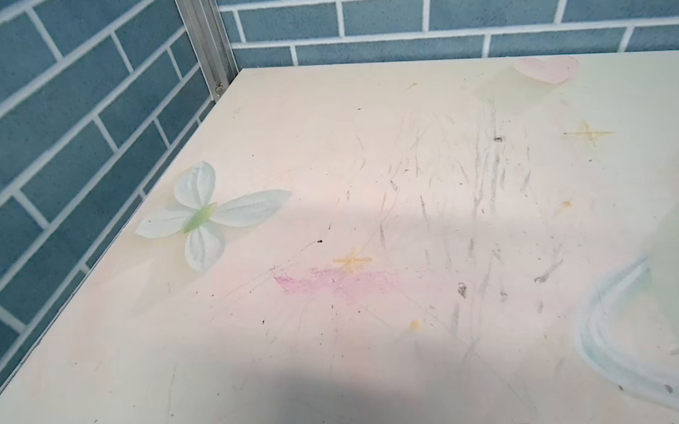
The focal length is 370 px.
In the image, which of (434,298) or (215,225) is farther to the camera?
(215,225)

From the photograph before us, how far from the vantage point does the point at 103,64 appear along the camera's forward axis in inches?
12.81

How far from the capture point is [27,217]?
26.7 cm

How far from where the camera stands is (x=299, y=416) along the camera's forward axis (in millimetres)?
175

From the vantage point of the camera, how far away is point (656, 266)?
20.6cm

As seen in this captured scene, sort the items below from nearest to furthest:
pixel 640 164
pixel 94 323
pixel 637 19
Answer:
1. pixel 94 323
2. pixel 640 164
3. pixel 637 19

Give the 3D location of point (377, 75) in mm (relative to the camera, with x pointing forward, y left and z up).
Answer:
(383, -37, 127)

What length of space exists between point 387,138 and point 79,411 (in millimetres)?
264

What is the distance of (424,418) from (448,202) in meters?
0.132

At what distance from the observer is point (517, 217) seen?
242mm

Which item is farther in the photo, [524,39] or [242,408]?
[524,39]

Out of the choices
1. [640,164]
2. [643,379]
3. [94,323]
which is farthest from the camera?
[640,164]

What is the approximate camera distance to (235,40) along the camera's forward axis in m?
0.448

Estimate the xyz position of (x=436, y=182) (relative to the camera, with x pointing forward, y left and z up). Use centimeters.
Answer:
(27.2, -6.9, 1.9)

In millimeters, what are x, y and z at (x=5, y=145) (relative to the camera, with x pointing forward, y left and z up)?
(251, 232, 43)

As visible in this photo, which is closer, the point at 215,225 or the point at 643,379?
the point at 643,379

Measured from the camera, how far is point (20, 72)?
0.847ft

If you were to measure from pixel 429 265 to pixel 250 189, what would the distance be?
14.7 cm

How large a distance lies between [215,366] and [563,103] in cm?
31.6

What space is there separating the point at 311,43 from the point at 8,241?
32.7cm

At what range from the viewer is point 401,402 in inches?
6.87

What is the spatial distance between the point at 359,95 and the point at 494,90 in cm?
12.0

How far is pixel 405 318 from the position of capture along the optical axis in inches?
8.02
